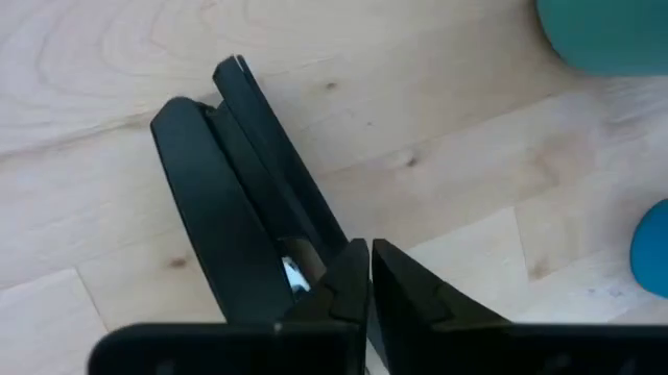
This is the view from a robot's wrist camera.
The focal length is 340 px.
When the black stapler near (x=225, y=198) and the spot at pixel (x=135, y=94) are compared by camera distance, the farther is the spot at pixel (x=135, y=94).
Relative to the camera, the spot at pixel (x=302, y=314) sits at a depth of 6 centimetres.
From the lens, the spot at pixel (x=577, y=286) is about 19 centimetres away.
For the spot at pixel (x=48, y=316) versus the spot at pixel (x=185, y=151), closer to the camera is the spot at pixel (x=185, y=151).
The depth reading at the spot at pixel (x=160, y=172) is 13 centimetres.
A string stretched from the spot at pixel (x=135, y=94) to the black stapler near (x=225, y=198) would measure 6 centimetres.
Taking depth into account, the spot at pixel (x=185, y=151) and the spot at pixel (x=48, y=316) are 9 centimetres apart.
